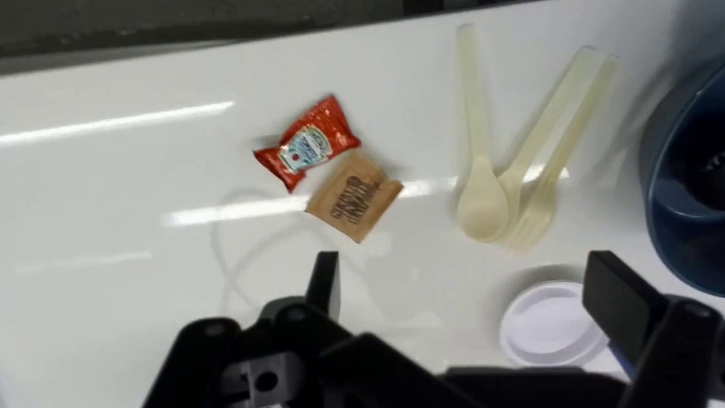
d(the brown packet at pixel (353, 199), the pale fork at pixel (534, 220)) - 5.3in
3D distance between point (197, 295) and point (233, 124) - 5.8in
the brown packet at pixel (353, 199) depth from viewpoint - 13.1in
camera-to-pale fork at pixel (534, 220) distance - 13.1in
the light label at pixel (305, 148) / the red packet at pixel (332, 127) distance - 0.9in
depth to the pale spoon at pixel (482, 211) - 12.9in
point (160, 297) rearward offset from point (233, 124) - 2.3in
